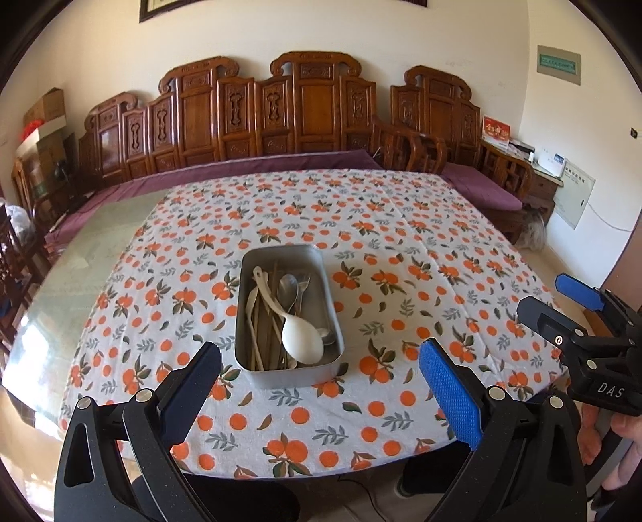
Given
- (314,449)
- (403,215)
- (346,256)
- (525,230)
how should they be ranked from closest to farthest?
(314,449) → (346,256) → (403,215) → (525,230)

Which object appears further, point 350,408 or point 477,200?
point 477,200

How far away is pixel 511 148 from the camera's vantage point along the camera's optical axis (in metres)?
1.255

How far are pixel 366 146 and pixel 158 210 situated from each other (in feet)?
3.895

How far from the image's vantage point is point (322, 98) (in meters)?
1.147

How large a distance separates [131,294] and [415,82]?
1.725m

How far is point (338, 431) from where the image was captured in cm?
23.7

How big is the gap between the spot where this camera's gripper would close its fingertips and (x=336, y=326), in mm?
160

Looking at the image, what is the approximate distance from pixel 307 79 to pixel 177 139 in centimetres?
84.0

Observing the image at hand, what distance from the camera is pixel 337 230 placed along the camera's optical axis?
1.700 ft

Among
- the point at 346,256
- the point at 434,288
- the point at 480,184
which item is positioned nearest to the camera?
the point at 434,288

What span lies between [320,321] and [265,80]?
141.9cm

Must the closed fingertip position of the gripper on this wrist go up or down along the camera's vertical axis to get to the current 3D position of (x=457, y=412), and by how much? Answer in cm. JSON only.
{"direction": "down", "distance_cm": 1.8}

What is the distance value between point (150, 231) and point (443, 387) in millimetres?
674

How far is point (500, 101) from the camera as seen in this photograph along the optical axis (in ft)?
3.767

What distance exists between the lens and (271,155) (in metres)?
1.270

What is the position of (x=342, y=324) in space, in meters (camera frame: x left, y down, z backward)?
(-0.031, 0.073, -0.347)

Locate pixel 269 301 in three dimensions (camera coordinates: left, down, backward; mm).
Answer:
(72, 40, -341)

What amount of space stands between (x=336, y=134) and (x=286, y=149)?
0.300 metres

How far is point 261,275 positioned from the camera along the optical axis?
1.217 feet

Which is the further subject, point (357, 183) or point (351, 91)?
point (351, 91)

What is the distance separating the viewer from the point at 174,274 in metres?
0.411

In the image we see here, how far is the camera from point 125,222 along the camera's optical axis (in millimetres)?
567

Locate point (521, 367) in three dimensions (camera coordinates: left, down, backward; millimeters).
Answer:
(-320, 150, -275)

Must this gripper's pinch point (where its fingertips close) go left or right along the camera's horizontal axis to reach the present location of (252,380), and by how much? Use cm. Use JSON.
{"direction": "left", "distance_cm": 7.7}

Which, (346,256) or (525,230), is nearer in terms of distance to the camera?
(346,256)

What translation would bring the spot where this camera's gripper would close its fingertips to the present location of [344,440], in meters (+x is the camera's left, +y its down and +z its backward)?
(-0.027, 0.151, -0.098)
